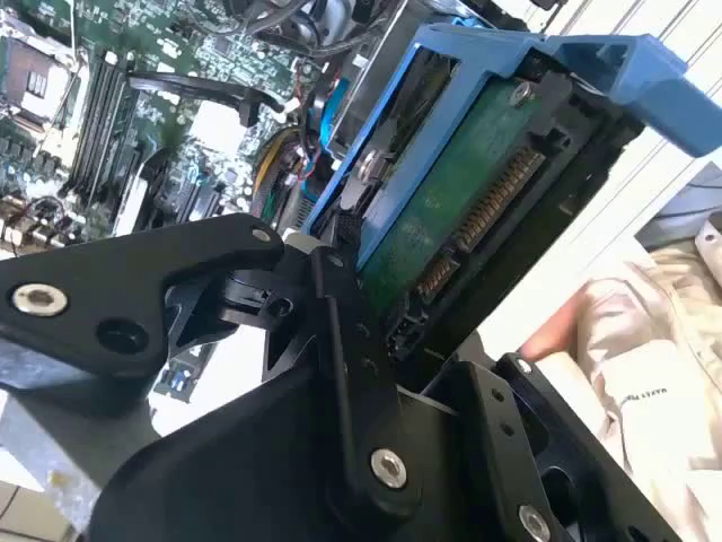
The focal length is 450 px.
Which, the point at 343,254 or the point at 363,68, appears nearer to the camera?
the point at 343,254

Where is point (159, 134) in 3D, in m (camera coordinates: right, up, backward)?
(-0.189, 0.128, -0.420)

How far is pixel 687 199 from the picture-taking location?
713 millimetres

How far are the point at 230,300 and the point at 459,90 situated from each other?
77 millimetres

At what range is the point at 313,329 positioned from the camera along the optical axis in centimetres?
9.3

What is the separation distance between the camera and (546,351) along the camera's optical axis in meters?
0.77

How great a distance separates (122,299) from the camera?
0.07m

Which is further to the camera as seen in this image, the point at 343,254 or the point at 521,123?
the point at 343,254

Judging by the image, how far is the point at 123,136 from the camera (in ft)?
1.36

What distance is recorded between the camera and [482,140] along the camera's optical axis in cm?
10.1

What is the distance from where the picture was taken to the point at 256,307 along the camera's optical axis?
106 mm

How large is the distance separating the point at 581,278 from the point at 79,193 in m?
0.56

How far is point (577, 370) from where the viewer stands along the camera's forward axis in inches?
28.18

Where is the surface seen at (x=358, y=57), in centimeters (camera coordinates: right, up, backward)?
(-0.1, 14.9, -31.1)

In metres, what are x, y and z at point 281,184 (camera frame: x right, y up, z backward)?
(-0.073, 0.080, -0.419)

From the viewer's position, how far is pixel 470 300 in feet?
0.34

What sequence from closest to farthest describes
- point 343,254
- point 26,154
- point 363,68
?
point 343,254 < point 363,68 < point 26,154

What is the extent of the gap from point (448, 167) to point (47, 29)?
0.43m

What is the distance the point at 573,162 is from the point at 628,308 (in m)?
0.76

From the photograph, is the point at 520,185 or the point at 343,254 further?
the point at 343,254

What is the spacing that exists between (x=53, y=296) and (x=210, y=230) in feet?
0.12

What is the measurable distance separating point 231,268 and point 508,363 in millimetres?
74

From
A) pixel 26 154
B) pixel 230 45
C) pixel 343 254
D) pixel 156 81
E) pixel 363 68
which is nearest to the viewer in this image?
pixel 343 254
